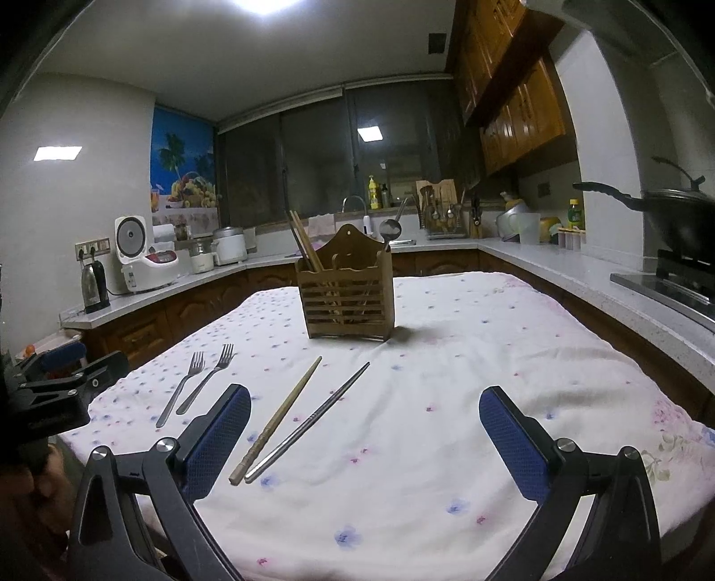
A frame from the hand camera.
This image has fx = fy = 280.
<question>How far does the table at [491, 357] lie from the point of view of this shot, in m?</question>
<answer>About 0.324 m</answer>
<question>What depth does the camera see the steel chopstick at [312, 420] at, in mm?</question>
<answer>About 252 mm</answer>
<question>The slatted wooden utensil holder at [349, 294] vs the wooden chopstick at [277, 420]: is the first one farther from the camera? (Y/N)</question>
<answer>Y</answer>
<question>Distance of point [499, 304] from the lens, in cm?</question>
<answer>About 51.2 cm</answer>
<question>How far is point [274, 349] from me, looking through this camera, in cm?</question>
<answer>About 43.2 cm</answer>
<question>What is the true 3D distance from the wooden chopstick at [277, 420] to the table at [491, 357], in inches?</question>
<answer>About 10.5 in</answer>
